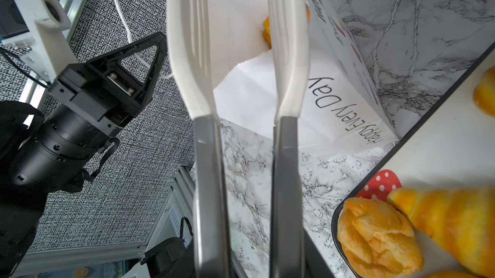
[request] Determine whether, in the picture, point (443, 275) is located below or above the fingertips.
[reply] below
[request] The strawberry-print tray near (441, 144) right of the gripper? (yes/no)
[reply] yes
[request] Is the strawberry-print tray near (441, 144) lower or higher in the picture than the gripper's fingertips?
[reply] higher
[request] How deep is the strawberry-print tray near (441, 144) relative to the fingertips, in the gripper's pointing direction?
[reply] around 15cm
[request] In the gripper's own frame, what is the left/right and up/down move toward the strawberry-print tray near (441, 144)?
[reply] 23cm right; 6cm down
